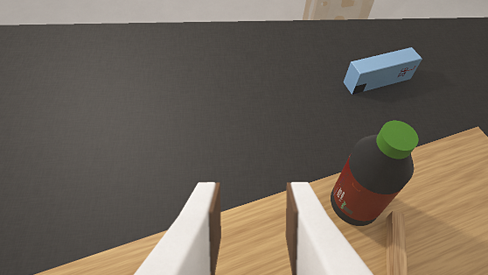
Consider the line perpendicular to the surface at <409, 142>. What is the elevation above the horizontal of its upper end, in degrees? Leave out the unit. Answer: 90
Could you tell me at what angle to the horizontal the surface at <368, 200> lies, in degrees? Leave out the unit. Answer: 90
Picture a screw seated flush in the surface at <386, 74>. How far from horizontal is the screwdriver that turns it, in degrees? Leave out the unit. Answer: 0
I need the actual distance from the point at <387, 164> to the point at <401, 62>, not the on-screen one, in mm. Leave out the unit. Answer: 232
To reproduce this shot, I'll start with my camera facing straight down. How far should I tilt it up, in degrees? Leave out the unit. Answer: 34
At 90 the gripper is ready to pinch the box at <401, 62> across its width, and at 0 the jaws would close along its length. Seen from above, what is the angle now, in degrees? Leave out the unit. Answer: 20
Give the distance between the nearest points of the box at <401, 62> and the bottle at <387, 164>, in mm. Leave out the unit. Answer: 134
